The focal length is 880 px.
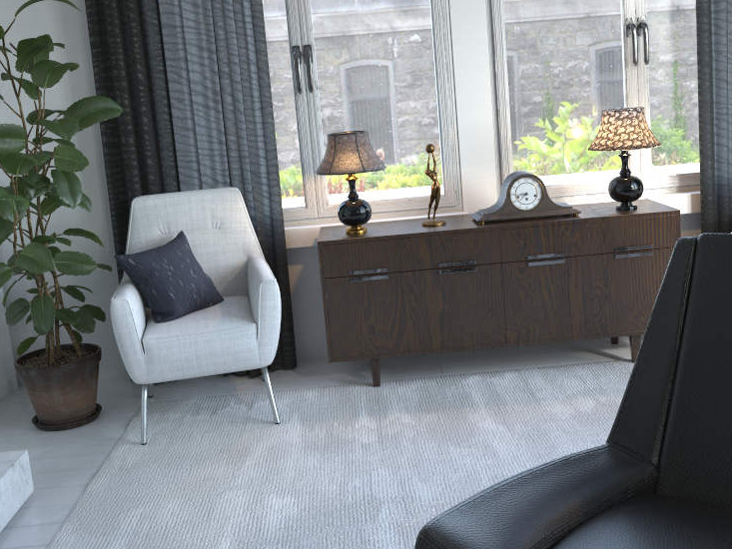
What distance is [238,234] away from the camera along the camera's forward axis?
11.8 ft

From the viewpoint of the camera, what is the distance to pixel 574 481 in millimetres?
1651

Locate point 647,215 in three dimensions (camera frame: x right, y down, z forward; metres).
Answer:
(1.08, -0.23, 3.37)

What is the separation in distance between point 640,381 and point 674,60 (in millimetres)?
2430

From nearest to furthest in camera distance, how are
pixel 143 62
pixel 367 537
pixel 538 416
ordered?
pixel 367 537, pixel 538 416, pixel 143 62

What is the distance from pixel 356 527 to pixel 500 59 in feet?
7.06

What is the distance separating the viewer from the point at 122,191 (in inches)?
146

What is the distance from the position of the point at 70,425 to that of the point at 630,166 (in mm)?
2530

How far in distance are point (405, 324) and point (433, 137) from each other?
2.89ft

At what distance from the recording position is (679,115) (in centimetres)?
381

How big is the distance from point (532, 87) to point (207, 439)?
1.99 meters

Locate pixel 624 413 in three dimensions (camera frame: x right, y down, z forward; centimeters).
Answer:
(51, 28, 176)

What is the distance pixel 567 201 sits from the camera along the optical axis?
3.86m

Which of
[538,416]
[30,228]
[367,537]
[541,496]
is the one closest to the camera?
[541,496]

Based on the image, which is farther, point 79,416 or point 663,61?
point 663,61

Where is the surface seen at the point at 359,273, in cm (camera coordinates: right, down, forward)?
(-3, -1, 339)

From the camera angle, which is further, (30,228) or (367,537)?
(30,228)

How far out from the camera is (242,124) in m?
3.66

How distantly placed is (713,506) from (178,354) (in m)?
1.95

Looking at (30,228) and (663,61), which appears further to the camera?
(663,61)

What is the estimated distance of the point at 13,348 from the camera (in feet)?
12.9

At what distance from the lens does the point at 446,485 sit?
8.51ft

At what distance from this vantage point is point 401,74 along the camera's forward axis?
148 inches
